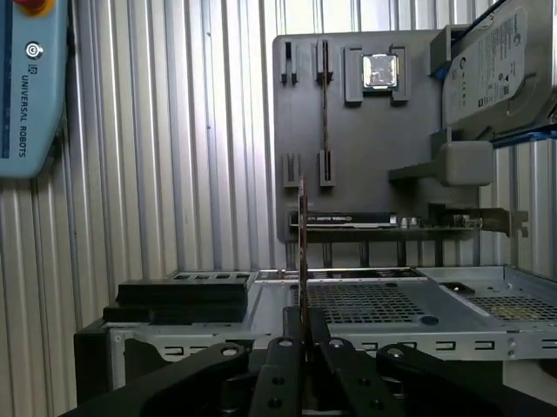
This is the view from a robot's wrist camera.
* **distance from the spot at <84, 76> to the teach pendant at <30, 87>:** 0.054 m.
* **depth to the spot at <139, 60>:** 0.362 m.
* **the spot at <139, 60> ↔ the spot at <278, 137> distance:** 0.170 m.
* **the spot at <25, 78> ↔ the spot at <131, 401> distance:** 0.368 m.
* **the teach pendant at <30, 87> depth:** 0.328 m.
